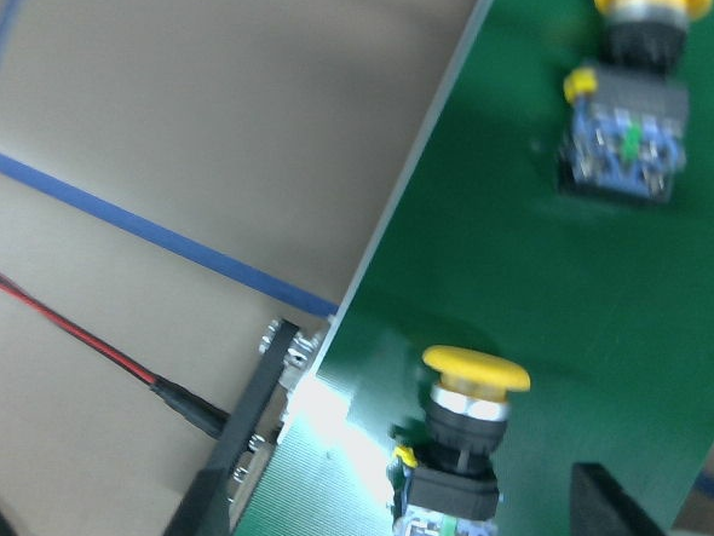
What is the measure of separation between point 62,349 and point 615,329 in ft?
0.902

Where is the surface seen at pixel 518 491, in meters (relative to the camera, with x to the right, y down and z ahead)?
(0.063, 0.088, 0.219)

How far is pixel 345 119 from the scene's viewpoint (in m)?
0.301

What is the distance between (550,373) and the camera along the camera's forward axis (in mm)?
220

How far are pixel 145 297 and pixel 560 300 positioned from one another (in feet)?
0.690

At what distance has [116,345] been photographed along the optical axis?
0.990 ft

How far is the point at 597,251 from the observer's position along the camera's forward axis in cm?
22.1

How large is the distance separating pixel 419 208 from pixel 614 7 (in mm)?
104

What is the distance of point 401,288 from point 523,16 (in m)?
0.118

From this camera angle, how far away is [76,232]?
0.305 metres

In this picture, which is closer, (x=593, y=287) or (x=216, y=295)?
(x=593, y=287)

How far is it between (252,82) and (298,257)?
9.7cm

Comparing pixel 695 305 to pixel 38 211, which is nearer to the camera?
pixel 695 305

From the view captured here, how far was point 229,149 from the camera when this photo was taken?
30.3 centimetres

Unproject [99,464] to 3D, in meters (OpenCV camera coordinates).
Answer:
(-0.139, 0.106, 0.300)

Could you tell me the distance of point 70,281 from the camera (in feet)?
0.997

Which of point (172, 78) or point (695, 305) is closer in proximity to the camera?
point (695, 305)

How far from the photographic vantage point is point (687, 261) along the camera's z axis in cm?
21.9

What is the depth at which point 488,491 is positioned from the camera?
20.2 cm

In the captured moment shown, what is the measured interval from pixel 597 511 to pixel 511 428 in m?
0.093

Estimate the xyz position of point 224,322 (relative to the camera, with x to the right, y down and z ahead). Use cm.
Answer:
(-7.1, 2.9, 30.0)
